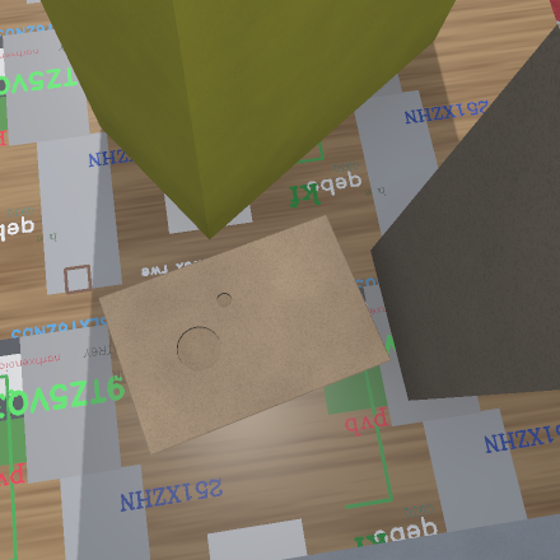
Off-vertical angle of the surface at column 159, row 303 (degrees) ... 90
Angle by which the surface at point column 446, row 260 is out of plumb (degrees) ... 0
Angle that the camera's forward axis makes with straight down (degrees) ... 14
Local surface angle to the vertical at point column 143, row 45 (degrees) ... 0
